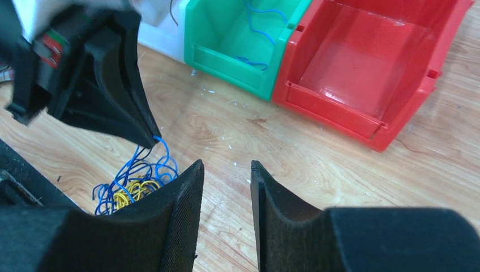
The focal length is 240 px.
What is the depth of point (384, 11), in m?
0.288
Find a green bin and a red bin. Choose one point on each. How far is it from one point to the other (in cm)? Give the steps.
Green bin: at (222, 42), depth ≈ 33.1 cm
Red bin: at (369, 45), depth ≈ 28.6 cm
Gap in the image plane ≈ 17.8 cm
Depth gap = 33.1 - 28.6 = 4.5 cm
Total distance = sqrt(gap in the image plane^2 + depth gap^2) = sqrt(17.8^2 + 4.5^2) = 18.4 cm
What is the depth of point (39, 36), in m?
0.131
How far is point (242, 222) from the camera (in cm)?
25.9
